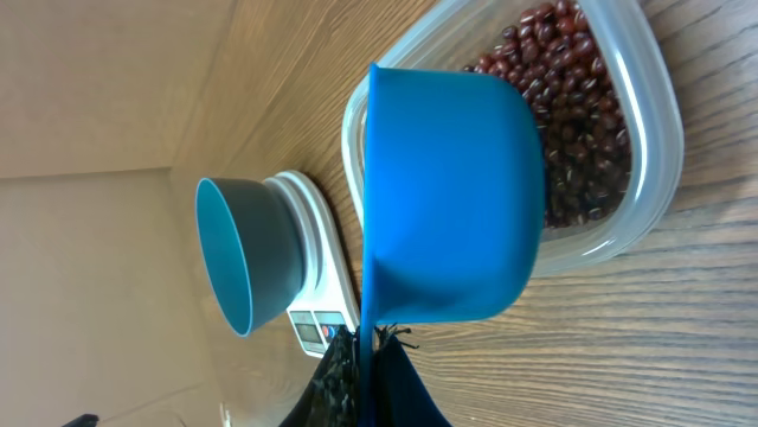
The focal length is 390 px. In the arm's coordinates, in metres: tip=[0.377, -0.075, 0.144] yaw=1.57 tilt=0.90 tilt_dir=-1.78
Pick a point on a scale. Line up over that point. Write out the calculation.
Scale: pixel (322, 308)
Going straight down, the gripper lands at: (554, 264)
Gap right in the image ≈ -0.261 m
Gap up in the image ≈ -0.150 m
Image right, in the arm's axes = (cos(yaw), sin(yaw)) = (cos(1.57), sin(1.57)) = (0.001, 1.000)
Image up, in the arm's axes = (-sin(yaw), cos(yaw)) = (-1.000, 0.001)
Move = gap right · image right + gap up · image up = -0.261 · (0.001, 1.000) + (-0.150) · (-1.000, 0.001) = (0.150, -0.261) m
Target = tip + move = (0.377, -0.075) + (0.150, -0.261) = (0.527, -0.336) m
Length of the move = √(0.150² + (-0.261)²) = 0.301 m
Lined up already (within 0.02 m)? 0.301 ≥ 0.02, so no
